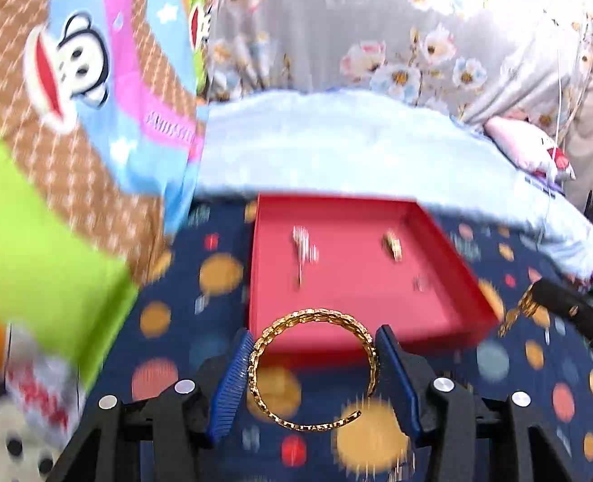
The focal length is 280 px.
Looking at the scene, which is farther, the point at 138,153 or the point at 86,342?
the point at 138,153

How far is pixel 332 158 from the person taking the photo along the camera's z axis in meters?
0.54

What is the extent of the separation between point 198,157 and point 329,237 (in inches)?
11.53

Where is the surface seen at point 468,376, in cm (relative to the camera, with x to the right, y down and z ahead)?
(17.4, 13.5, 21.7)

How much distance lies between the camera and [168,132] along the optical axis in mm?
475

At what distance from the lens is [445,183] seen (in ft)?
1.69

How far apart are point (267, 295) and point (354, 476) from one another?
0.664 feet

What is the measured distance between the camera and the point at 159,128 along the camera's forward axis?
46.7 centimetres

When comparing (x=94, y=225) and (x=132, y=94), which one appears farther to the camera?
(x=132, y=94)

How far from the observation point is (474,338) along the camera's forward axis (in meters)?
0.23

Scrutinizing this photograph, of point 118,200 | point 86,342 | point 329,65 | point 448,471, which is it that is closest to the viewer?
point 448,471

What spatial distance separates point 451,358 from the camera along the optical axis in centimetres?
23.4

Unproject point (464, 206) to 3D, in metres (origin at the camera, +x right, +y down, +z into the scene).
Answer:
(0.311, -0.070, 0.446)

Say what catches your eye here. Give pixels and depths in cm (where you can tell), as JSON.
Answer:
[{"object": "gold chain bangle", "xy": [314, 370]}, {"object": "red tray", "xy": [402, 312], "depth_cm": 28.7}]

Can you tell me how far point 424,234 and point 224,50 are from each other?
1.06 meters

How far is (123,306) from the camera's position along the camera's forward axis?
26.4 centimetres

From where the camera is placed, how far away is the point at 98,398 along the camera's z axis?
7.00 inches

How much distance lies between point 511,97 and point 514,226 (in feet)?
2.94
